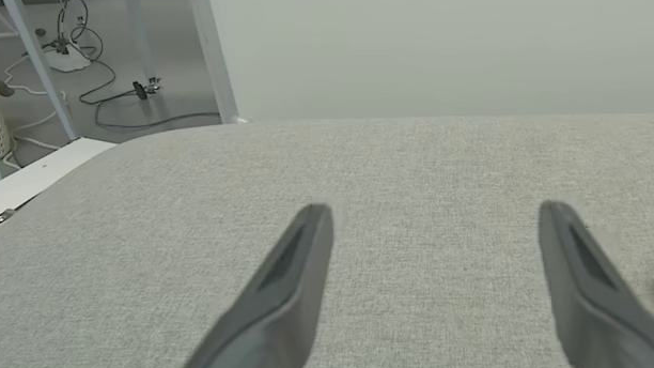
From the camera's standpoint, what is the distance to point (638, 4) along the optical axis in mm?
557

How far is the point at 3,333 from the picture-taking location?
31.1 cm

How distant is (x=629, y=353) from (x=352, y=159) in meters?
0.342

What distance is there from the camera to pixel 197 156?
46.0 centimetres

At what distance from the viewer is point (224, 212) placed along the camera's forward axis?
0.369 meters

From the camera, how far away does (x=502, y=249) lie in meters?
0.284

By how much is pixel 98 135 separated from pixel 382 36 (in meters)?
1.056

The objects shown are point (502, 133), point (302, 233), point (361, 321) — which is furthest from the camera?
point (502, 133)

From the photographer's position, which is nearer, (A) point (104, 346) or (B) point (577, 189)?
(A) point (104, 346)

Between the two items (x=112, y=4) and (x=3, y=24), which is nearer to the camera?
(x=3, y=24)

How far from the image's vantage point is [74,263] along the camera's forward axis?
0.355 m

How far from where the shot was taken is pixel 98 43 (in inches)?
88.12

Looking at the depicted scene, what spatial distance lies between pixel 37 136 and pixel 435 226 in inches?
56.30

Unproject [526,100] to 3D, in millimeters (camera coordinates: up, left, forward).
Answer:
(112, -264, 660)

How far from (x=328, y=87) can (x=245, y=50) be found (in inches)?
4.84

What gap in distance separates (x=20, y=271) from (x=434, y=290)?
10.46 inches

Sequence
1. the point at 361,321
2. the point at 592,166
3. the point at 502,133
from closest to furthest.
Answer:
the point at 361,321, the point at 592,166, the point at 502,133

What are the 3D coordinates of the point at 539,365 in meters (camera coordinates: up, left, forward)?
(-0.082, -0.095, 0.221)

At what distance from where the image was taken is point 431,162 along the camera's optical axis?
38.2 cm

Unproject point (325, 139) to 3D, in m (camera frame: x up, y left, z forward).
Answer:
(0.038, 0.000, 0.450)

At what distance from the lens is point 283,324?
0.079 meters

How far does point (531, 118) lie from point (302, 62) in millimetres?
375

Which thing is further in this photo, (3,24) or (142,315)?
(3,24)
